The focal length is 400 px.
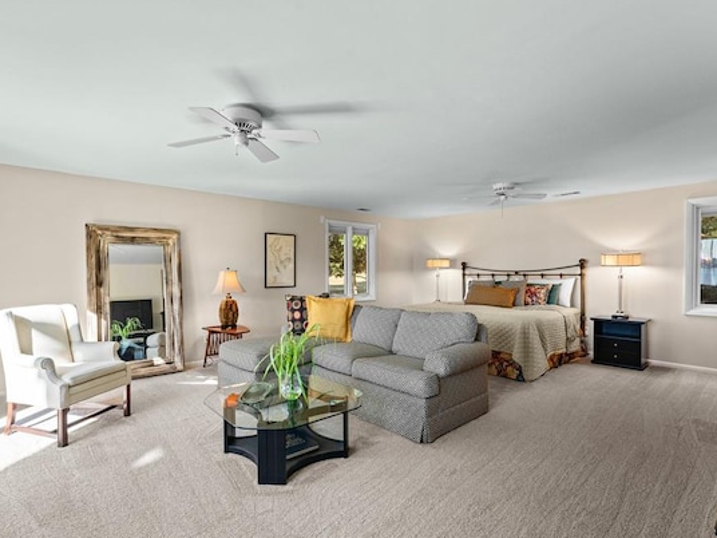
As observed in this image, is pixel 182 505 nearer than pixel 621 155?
Yes

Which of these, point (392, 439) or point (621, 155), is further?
point (621, 155)

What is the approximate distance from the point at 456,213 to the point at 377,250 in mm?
1629

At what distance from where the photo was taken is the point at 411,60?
7.12ft

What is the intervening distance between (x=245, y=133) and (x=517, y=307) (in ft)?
16.2

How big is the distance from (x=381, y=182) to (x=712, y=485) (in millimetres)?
3901

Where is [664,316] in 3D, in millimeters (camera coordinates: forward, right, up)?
(5609, 4050, -638)

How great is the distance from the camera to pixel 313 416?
8.23ft

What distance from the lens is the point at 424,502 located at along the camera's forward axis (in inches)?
89.2

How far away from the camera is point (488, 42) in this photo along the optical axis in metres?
2.00

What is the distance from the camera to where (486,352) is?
368 cm

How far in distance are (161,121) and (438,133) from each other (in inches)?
83.8

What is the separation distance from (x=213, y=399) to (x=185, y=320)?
2.70m

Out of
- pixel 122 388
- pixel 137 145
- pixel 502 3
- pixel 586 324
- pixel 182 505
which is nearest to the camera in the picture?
pixel 502 3

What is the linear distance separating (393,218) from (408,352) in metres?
4.65

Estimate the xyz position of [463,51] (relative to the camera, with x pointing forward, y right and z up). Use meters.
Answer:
(2.09, 0.52, 1.10)

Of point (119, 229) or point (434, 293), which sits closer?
point (119, 229)

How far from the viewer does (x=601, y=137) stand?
345 centimetres

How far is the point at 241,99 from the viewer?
255cm

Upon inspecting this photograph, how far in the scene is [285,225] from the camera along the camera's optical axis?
6.37m

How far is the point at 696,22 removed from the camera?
1.89m

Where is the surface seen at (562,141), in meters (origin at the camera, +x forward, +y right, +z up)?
(3.53, 1.71, 1.08)

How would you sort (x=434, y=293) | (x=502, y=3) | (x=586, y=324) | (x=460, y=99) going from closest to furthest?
(x=502, y=3) → (x=460, y=99) → (x=586, y=324) → (x=434, y=293)
